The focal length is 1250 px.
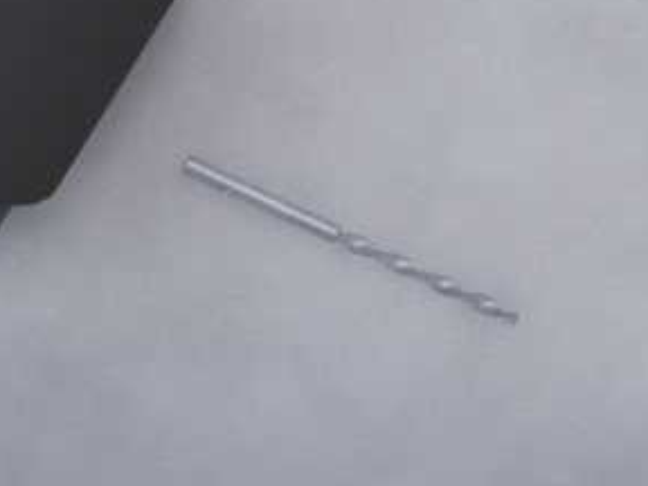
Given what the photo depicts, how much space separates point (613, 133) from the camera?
192 mm

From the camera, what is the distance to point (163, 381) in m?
0.21

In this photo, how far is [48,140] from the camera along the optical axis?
17.2 centimetres

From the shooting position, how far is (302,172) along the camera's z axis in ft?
0.65

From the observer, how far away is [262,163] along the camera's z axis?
19.8cm

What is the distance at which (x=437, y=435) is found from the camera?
21.0 cm

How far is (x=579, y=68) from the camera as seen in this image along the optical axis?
190mm

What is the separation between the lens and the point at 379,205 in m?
0.20
